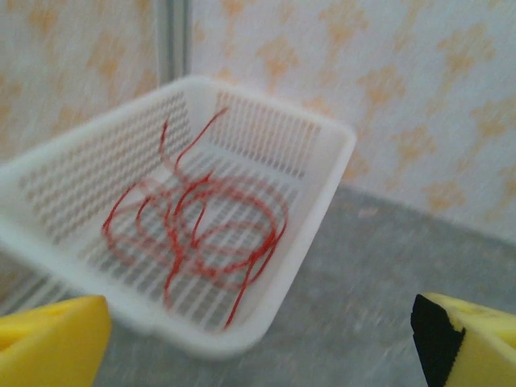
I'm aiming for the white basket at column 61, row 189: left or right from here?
left
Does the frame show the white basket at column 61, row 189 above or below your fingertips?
above
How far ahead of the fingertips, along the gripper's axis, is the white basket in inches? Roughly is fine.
8 inches
